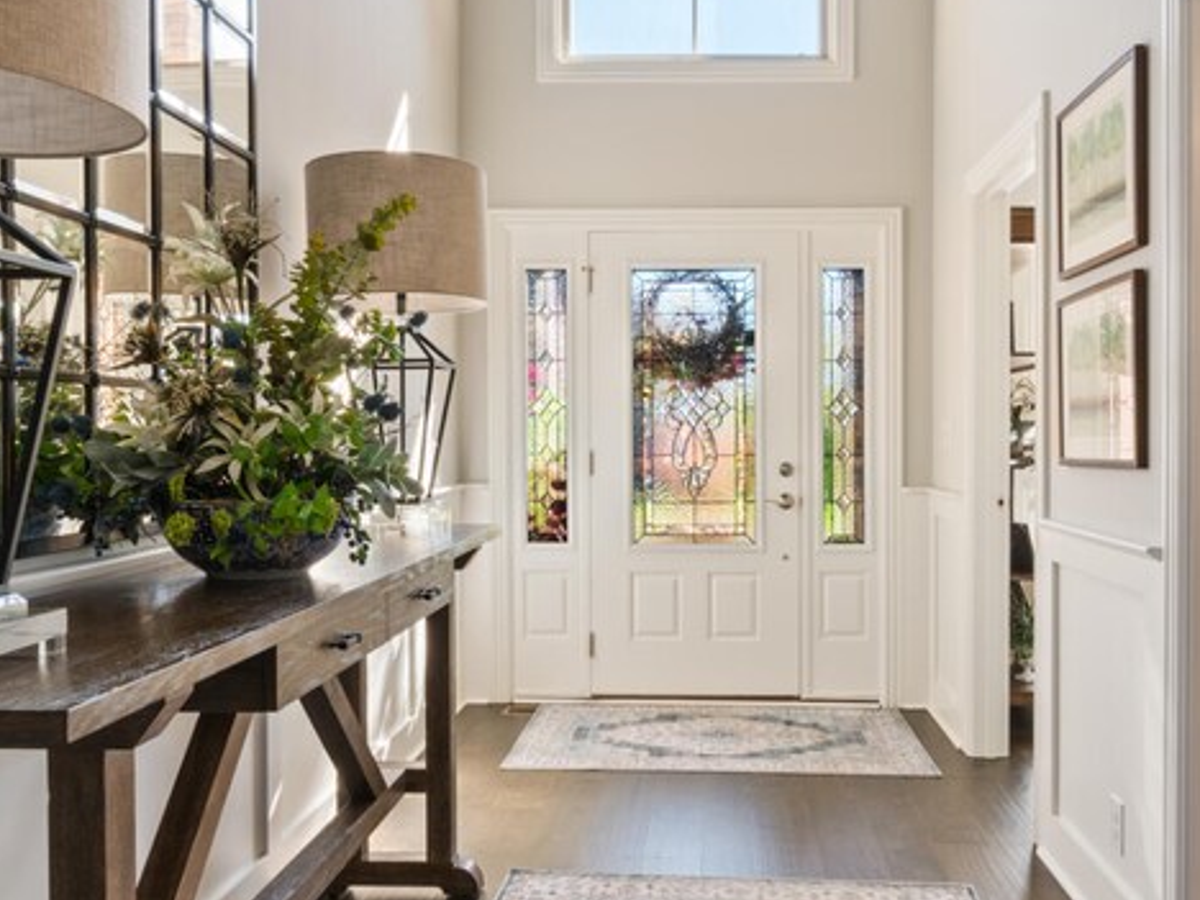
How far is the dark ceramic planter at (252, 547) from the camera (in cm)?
218.8
